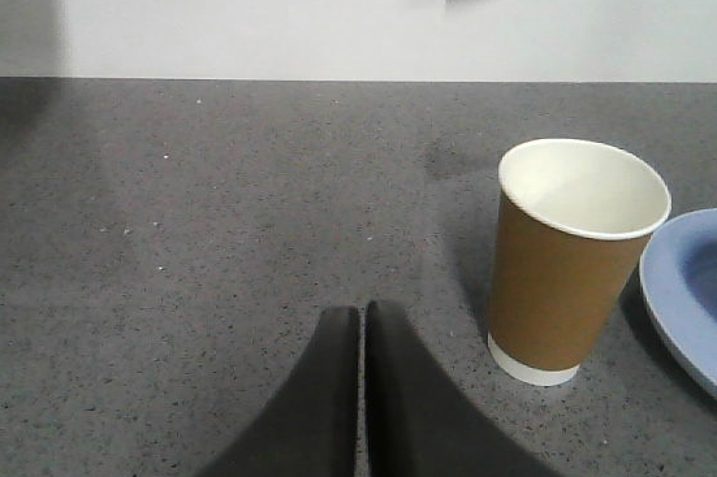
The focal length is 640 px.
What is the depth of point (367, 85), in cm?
70.9
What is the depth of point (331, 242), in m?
0.485
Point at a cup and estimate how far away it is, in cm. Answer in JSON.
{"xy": [584, 204], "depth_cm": 38.0}
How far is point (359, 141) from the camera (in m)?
0.610
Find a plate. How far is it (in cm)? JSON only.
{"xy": [691, 308], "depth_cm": 42.9}
